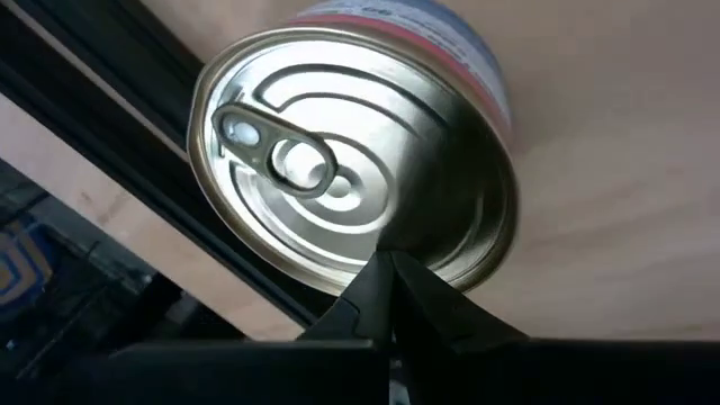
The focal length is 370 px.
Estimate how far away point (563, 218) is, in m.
0.117
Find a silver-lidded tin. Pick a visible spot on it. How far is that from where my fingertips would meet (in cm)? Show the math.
Where the fingertips would meet: at (395, 269), depth: about 11.0 cm
Silver-lidded tin: at (349, 135), depth: about 9.3 cm
Forward = object depth - fingertip depth = 9.3 - 11.0 = -1.7 cm
Right of the fingertips: about -1.3 cm
Down from the fingertips: about -3.7 cm
Distance = sqrt(forward^2 + right^2 + down^2) = sqrt((-1.7)^2 + (-1.3)^2 + (-3.7)^2) = 4.3 cm
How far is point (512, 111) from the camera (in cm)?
9.8
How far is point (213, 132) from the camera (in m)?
0.103
